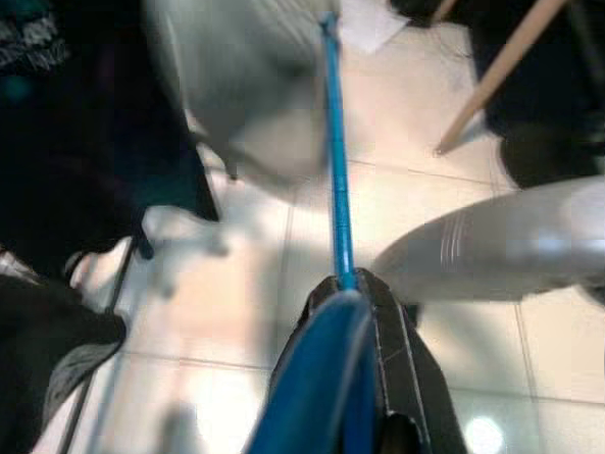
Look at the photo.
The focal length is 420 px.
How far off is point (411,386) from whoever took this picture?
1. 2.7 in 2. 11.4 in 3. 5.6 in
1. 2.7 in
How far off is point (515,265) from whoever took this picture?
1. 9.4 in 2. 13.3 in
2. 13.3 in
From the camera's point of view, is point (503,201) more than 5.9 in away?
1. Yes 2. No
1. Yes
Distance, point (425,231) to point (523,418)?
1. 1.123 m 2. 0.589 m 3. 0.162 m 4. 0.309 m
2. 0.589 m
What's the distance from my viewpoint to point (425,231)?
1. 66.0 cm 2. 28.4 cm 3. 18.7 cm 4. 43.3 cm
4. 43.3 cm
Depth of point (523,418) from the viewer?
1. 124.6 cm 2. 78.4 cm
2. 78.4 cm
